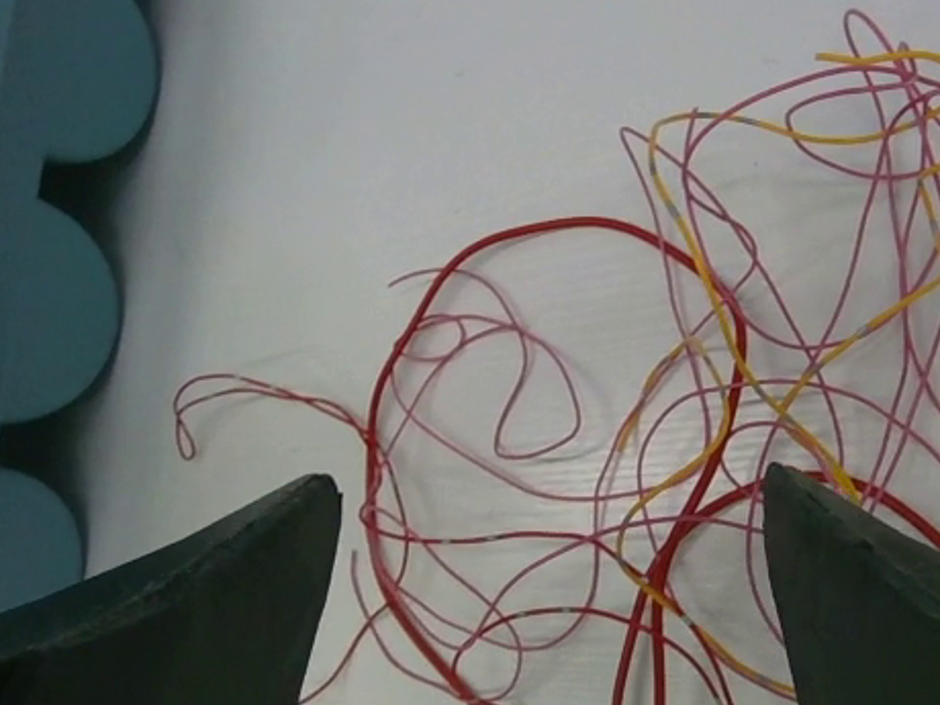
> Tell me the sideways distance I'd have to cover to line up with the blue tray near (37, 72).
Left by 220 millimeters
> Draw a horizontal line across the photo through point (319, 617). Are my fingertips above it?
Yes
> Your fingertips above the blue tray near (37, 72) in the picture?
No
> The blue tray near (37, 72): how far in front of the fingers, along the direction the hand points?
~236 millimeters
